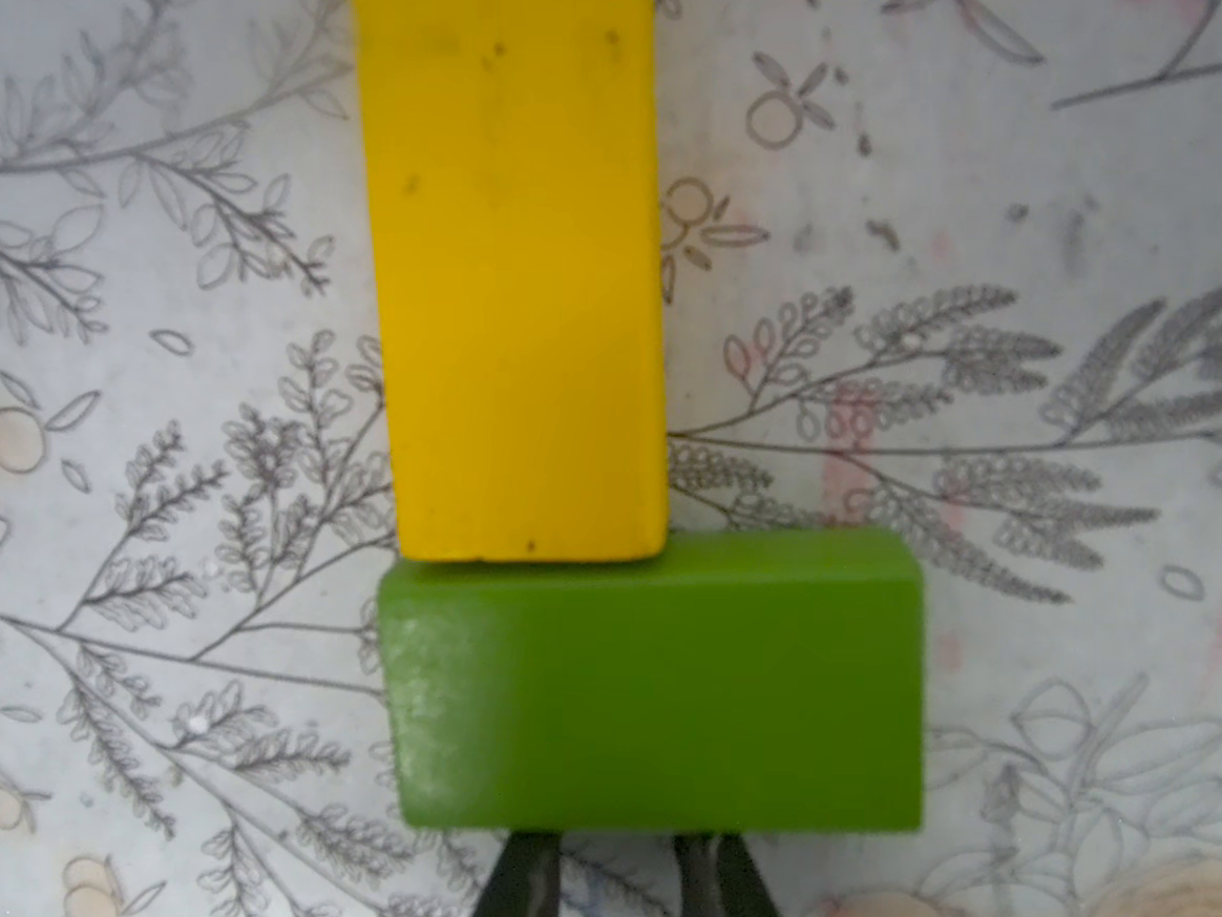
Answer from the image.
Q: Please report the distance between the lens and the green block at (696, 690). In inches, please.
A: 3 in
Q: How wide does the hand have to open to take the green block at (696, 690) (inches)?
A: 1 in
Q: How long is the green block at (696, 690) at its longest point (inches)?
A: 2 in
